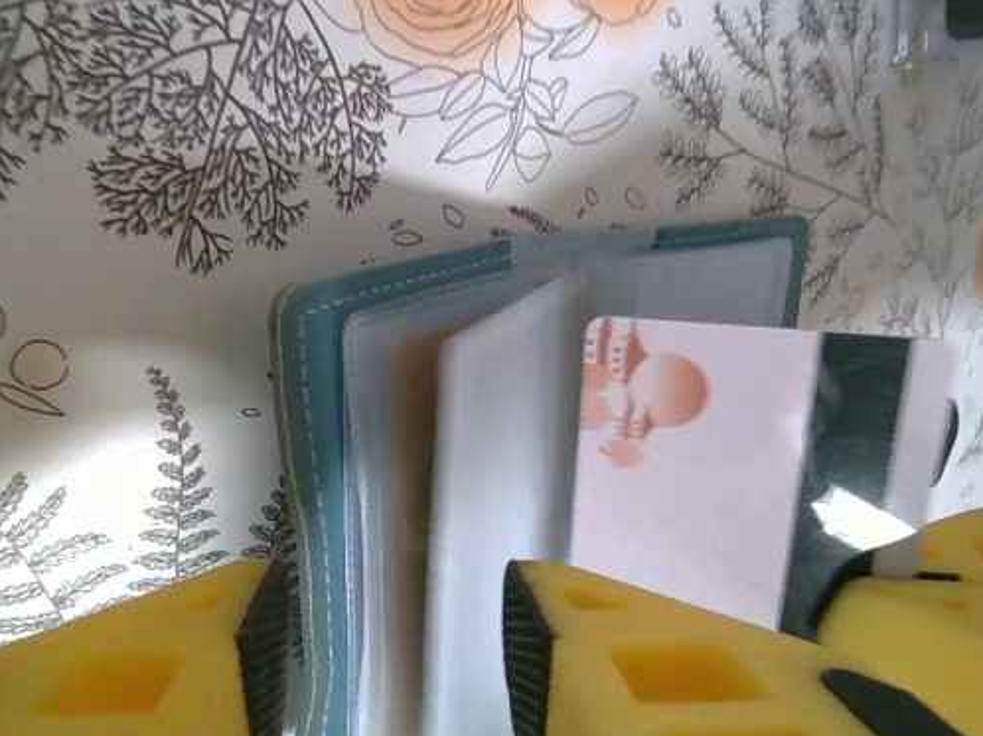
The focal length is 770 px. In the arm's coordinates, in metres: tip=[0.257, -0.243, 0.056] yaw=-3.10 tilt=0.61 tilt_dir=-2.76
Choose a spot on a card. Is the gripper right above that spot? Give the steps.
Card: at (751, 456)
Where the gripper would land: (254, 471)
Error right in the image ≈ 0.068 m
Error up in the image ≈ 0.001 m
Image right, in the arm's axes = (cos(yaw), sin(yaw)) = (cos(-3.10), sin(-3.10)) = (-0.999, -0.042)
Image up, in the arm's axes = (-sin(yaw), cos(yaw)) = (0.042, -0.999)
Move = error right × image right + error up × image up = 0.068 × (-0.999, -0.042) + 0.001 × (0.042, -0.999) = (-0.068, -0.004) m
Target = tip + move = (0.257, -0.243) + (-0.068, -0.004) = (0.189, -0.247) m
Length of the move = √((-0.068)² + (-0.004)²) = 0.068 m
Lined up (within 0.02 m)? 0.068 ≥ 0.02, so no
